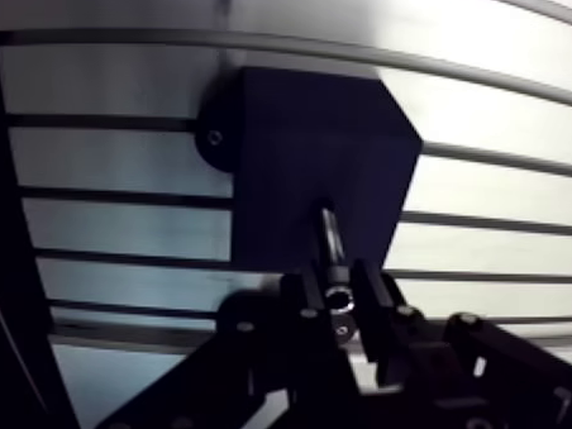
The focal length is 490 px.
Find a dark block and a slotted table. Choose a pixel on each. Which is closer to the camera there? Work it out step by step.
Dark block: at (317, 171), depth ≈ 19.6 cm
Slotted table: at (551, 155), depth ≈ 26.8 cm
Depths: 19.6 < 26.8
Answer: dark block
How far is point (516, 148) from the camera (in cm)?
26.5
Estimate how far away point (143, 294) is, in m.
0.34
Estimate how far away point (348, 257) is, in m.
0.22
